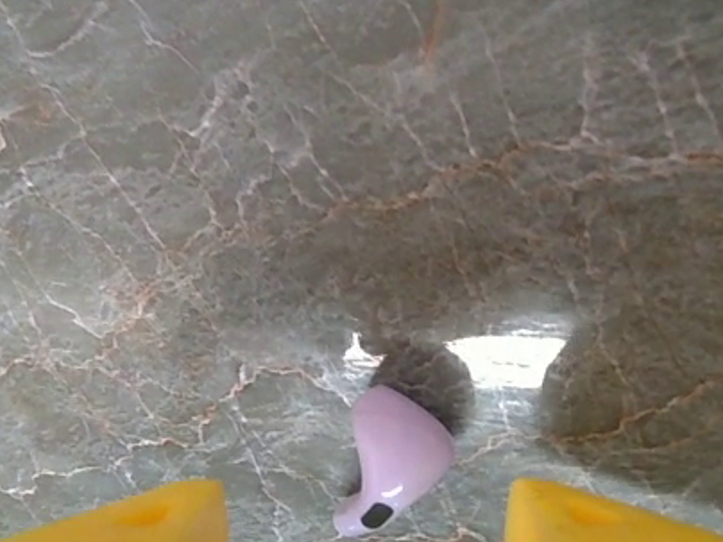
The range from the camera to the lilac earbud is four inches.
